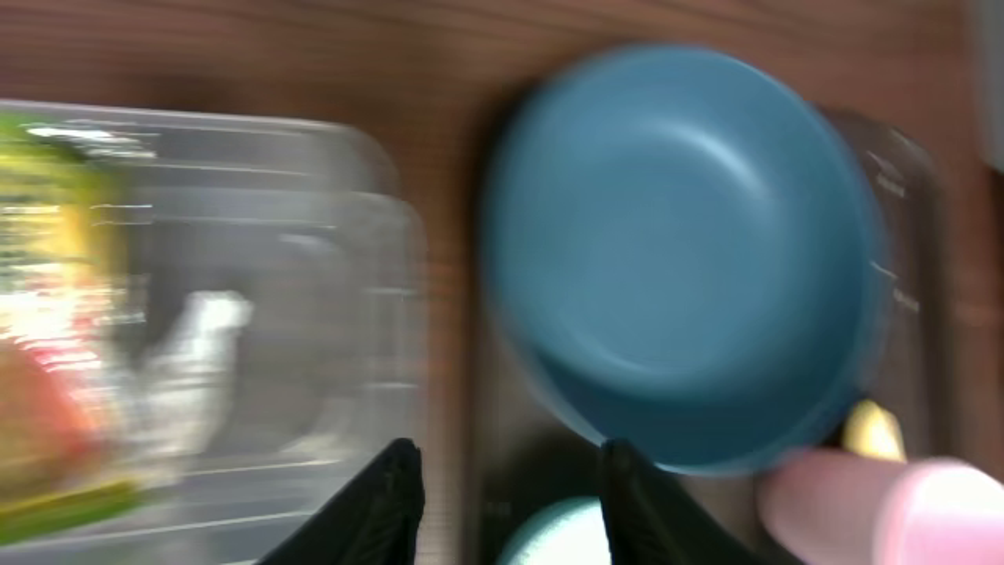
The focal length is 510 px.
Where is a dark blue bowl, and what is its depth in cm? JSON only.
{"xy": [689, 269], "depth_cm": 29.1}
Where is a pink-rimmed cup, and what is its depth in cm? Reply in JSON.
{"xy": [879, 510], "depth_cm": 20.9}
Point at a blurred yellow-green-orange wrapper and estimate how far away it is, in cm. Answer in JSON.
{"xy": [46, 236], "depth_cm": 15.4}
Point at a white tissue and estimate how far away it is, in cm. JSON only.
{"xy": [198, 360], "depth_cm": 20.3}
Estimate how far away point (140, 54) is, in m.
0.247
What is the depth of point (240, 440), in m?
0.232
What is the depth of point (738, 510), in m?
0.281
